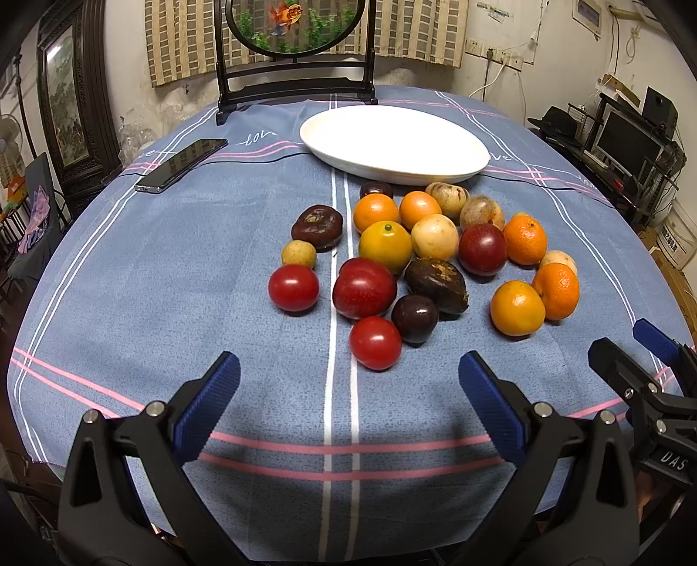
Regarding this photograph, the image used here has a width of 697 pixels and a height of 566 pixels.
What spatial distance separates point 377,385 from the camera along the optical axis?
141 millimetres

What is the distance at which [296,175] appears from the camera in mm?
287

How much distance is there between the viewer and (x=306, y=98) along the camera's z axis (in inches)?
21.27

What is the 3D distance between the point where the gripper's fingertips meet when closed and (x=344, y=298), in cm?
3.1

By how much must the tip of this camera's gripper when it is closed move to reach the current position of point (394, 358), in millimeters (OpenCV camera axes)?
(26, 10, 11)

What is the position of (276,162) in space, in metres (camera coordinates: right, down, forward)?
(-0.091, -0.145, 0.311)

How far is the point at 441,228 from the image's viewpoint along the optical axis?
7.20 inches

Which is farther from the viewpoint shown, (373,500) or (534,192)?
(534,192)

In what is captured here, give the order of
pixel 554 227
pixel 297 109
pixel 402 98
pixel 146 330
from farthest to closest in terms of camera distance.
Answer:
pixel 402 98
pixel 297 109
pixel 554 227
pixel 146 330

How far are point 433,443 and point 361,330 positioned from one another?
73 millimetres

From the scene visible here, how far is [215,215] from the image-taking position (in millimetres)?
240

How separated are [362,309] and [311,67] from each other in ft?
1.920

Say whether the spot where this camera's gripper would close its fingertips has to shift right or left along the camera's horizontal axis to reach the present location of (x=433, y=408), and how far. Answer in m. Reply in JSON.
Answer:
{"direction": "right", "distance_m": 0.046}

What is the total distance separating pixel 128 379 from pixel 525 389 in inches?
10.31

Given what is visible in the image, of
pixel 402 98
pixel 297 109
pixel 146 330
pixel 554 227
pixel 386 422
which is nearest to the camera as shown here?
pixel 386 422

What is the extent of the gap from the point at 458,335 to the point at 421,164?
0.235 meters

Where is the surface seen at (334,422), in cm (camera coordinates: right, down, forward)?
(-0.7, 7.5, 12.3)

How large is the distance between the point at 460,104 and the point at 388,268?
63.5 cm

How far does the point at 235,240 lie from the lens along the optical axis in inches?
8.54

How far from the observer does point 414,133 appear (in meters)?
0.380

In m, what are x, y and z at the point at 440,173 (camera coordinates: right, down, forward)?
(0.090, -0.101, 0.239)

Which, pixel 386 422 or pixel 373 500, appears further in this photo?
pixel 386 422

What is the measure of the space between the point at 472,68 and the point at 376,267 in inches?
53.72

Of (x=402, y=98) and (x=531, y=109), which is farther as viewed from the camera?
(x=531, y=109)

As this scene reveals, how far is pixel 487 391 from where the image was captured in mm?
80

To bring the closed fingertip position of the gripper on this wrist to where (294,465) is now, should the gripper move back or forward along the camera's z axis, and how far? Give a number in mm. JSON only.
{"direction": "back", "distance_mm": 26}

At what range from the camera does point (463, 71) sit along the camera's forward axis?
2.989ft
